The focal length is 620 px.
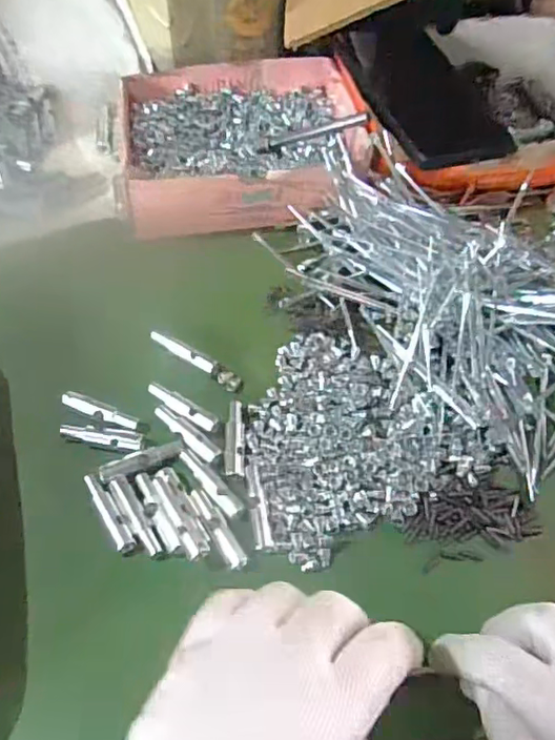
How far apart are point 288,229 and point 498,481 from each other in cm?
23.1

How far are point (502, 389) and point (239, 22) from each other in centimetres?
34.5

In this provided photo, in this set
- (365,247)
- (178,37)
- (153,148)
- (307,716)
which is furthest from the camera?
(178,37)

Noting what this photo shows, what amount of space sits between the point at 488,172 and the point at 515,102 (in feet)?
0.44

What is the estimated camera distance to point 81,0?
53.2 cm

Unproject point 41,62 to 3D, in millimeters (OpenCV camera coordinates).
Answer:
(-213, -276, 564)

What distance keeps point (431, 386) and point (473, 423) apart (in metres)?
0.03

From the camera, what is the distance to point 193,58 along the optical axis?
548 mm

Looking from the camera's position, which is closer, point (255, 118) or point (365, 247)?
point (365, 247)

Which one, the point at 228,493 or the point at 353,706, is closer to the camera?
the point at 353,706

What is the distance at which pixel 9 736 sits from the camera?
298mm

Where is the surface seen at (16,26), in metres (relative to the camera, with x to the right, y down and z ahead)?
(-0.228, -0.299, 0.546)

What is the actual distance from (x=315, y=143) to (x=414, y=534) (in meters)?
0.30

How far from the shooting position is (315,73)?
0.53 meters

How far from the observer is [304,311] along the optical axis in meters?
0.43

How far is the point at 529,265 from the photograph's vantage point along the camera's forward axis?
0.41m

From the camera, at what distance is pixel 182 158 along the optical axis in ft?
1.58

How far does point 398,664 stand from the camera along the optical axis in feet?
0.77

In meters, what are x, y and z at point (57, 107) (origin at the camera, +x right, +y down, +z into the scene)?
(-0.194, -0.230, 0.548)

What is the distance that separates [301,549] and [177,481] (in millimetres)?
79

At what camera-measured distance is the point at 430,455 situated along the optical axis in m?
0.37

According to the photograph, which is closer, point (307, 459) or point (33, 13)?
point (307, 459)

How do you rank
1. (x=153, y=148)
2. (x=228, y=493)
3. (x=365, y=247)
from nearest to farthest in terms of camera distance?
(x=228, y=493) → (x=365, y=247) → (x=153, y=148)
